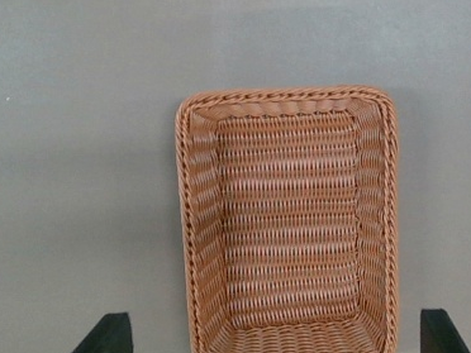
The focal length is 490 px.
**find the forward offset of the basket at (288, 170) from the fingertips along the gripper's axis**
I'd say 440 millimeters.

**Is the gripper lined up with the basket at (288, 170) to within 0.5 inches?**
no

